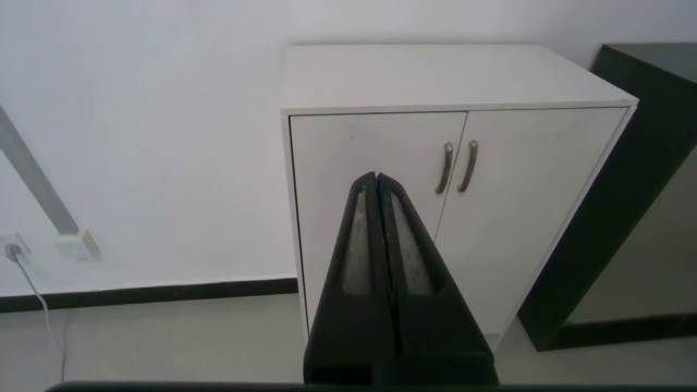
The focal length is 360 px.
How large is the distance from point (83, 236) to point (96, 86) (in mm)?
442

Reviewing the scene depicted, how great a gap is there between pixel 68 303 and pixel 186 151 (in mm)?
713

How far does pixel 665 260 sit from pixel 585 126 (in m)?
0.585

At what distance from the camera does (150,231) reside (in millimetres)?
971

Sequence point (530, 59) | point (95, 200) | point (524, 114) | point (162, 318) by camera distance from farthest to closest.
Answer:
1. point (162, 318)
2. point (95, 200)
3. point (530, 59)
4. point (524, 114)

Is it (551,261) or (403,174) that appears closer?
(403,174)

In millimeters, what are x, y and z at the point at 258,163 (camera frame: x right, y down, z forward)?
(-217, -92, 876)

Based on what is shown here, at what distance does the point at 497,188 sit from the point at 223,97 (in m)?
0.587

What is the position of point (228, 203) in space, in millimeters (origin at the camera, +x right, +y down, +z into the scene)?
(-314, 5, 940)

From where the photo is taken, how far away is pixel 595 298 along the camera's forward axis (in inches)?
37.99

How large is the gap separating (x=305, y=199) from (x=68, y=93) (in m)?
0.561

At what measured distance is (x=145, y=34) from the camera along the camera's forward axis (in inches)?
26.24

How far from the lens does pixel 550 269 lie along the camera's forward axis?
103.8 cm

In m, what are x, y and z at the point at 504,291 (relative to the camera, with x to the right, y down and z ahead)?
(0.395, 0.226, 0.885)

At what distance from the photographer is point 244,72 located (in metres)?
0.735

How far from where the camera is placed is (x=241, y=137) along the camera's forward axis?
826 mm

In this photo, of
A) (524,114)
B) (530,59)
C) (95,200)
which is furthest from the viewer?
(95,200)

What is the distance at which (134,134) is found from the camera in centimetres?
78.9

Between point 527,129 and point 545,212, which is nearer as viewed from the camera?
point 527,129

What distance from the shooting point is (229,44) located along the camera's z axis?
2.285 ft

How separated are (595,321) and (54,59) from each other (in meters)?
1.516

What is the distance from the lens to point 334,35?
2.337 feet
